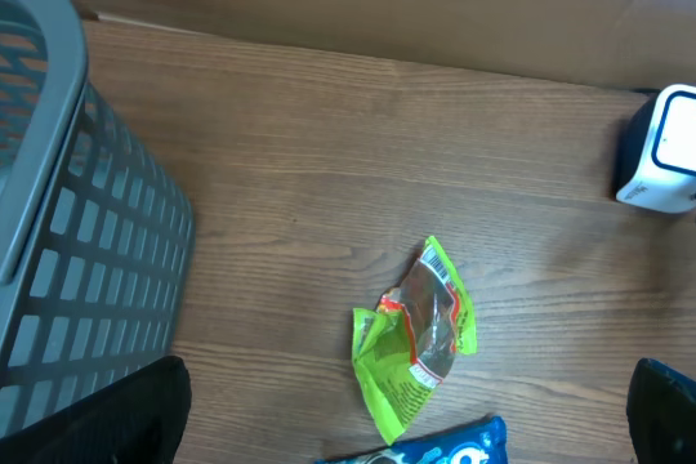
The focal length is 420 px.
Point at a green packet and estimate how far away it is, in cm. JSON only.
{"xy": [411, 335], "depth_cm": 40.6}
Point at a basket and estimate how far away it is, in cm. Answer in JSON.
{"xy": [90, 213], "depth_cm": 26.8}
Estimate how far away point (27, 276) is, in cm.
19.9
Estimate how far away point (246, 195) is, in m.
0.493
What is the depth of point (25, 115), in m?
0.386
